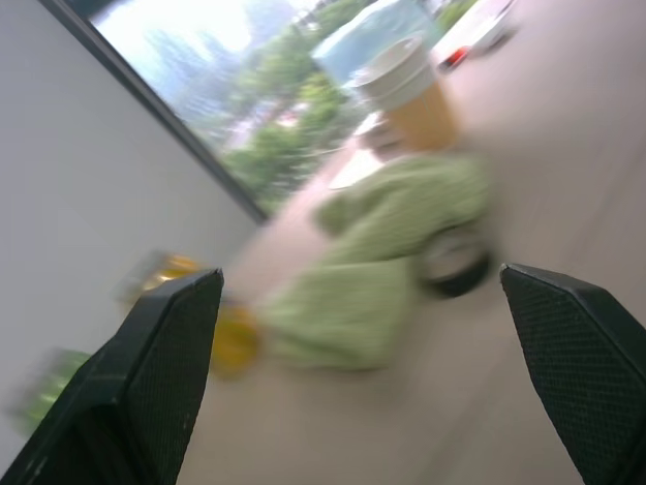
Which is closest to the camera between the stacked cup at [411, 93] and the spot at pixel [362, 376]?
Looks like the spot at pixel [362, 376].
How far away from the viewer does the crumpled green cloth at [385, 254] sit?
Its depth is about 26.6 cm.
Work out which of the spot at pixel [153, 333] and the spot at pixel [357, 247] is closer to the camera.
I'd say the spot at pixel [153, 333].
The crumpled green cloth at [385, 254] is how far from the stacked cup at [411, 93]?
The distance is about 17.3 cm.
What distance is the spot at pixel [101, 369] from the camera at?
About 6.0 cm.
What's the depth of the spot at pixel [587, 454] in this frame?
Roughly 6.9 cm from the viewpoint.
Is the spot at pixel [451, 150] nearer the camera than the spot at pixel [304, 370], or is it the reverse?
It looks like the spot at pixel [304, 370] is nearer.
